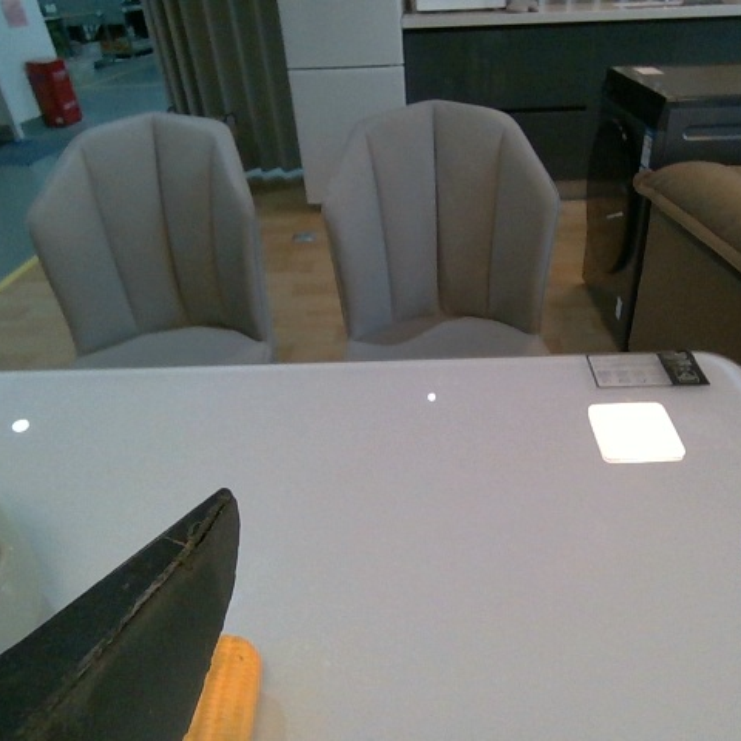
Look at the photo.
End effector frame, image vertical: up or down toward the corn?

down

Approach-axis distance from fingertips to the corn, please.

15.9 centimetres

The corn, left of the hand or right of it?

left

